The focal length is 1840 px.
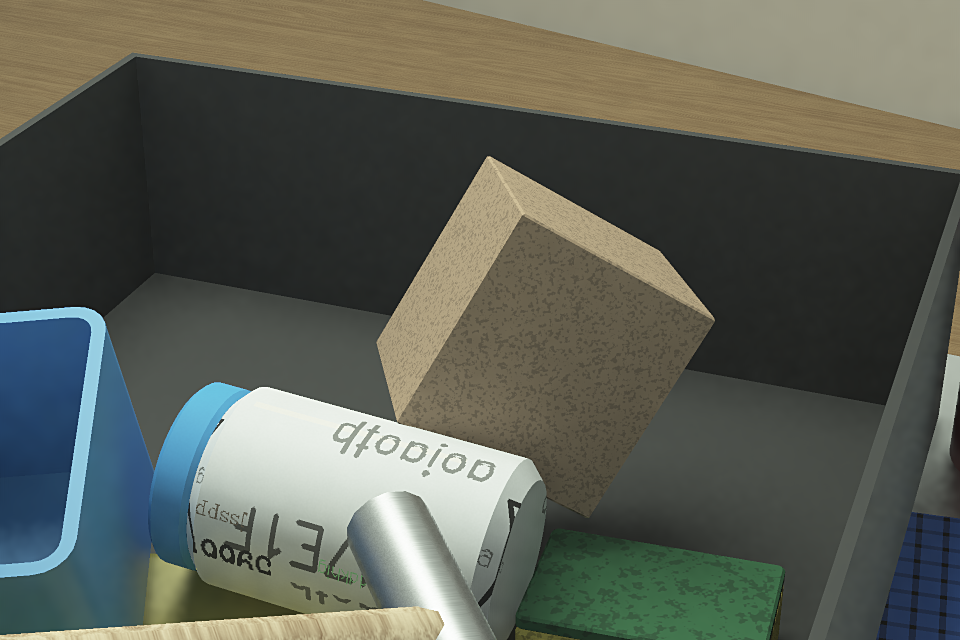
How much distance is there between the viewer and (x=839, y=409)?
2.709ft

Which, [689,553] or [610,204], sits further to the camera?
[610,204]

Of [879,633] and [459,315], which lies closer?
[459,315]

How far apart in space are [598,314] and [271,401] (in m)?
0.119

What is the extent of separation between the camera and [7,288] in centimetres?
81.3

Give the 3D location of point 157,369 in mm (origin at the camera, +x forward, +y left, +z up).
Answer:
(854, 150, -23)

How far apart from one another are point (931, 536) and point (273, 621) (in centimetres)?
34.4

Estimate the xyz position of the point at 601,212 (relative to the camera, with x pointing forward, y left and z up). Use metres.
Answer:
(0.835, -0.055, 0.049)

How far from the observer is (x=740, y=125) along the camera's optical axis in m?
3.160

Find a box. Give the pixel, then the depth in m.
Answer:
[540,335], 0.643 m

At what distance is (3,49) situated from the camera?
346.9cm

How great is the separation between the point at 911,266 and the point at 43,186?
0.386 metres

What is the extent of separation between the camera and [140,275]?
926 millimetres

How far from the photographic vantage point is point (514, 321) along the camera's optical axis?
64.0 centimetres

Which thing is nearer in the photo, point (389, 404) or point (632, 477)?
point (632, 477)

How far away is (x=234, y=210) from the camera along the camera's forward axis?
90.5 centimetres

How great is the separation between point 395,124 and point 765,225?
17.7cm

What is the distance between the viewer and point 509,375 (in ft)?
2.120
